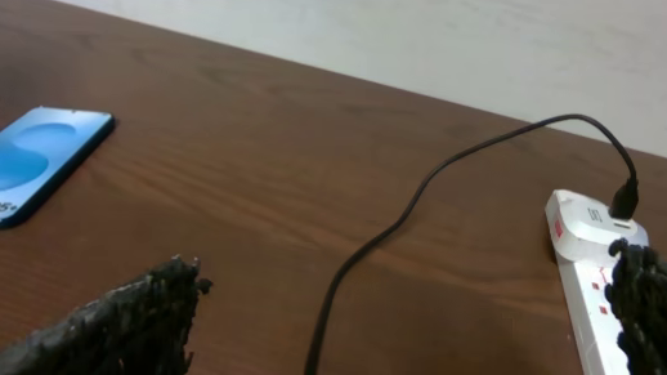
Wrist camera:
The straight-line distance between the gripper tips and the black plug at (626, 199) is 301 mm.
The lateral move that lines the hand up with the white adapter at (583, 228) is 147 mm to the right.
The along-axis distance from the fingertips to the white adapter at (583, 228) works out to 196 mm.
